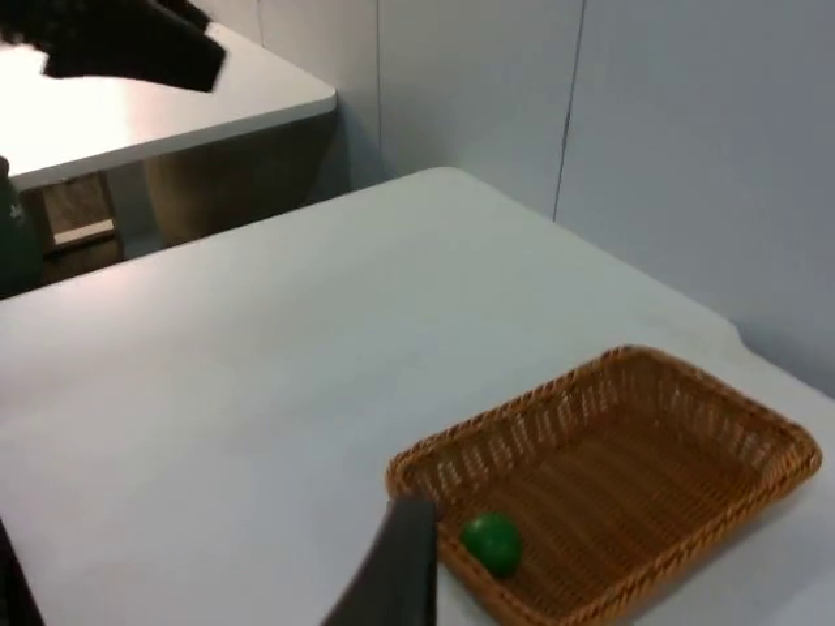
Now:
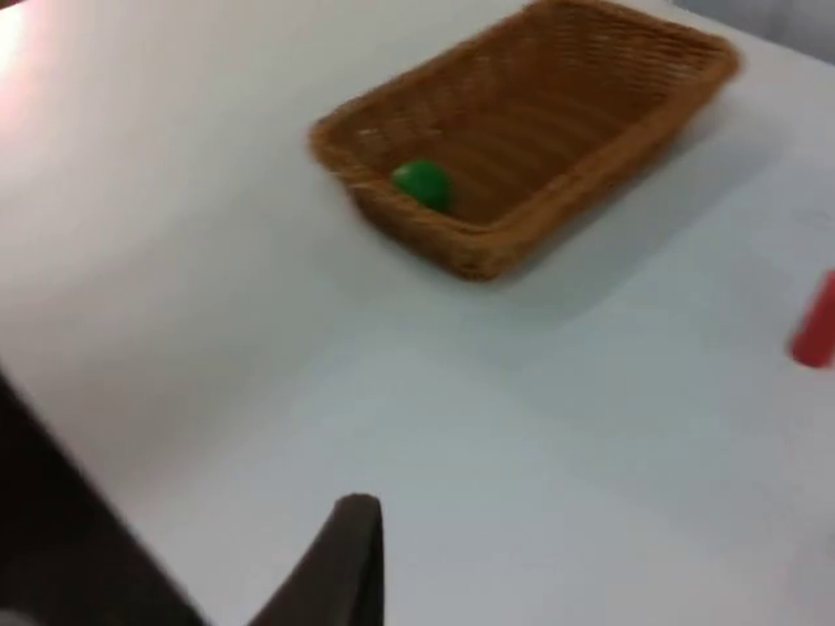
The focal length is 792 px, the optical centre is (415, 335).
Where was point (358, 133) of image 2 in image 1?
[435, 467]
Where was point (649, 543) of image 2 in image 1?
out of view
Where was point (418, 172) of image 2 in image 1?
[490, 526]
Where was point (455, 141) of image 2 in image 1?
[529, 480]
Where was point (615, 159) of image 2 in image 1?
[690, 554]
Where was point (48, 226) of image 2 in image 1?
[127, 514]
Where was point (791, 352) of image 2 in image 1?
out of view
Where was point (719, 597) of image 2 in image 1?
out of view
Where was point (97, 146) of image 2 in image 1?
[187, 428]
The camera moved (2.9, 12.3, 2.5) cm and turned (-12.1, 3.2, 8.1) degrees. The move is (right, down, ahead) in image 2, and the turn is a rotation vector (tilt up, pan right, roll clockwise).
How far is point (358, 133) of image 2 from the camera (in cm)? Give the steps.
In image 1: (435, 467)
Lens distortion: small
Without the rotation = (435, 467) rotated by (12.1, -3.2, -8.1) degrees = (397, 298)
Shift in y = 298 - 133 = 165 px
Pixels from centre = 298 - 335 = -37 px
Depth = (focal length * move down - pixels from centre * move ahead) / shift = (792 * 12.3 - (-37) * 2.5) / 165 = (9741.6 - (-92.5)) / 165 = 9834.1 / 165 = 59.6 cm
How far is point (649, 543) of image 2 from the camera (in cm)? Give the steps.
In image 1: out of view, so can't triangulate
Depth by eye: about 41.3 cm
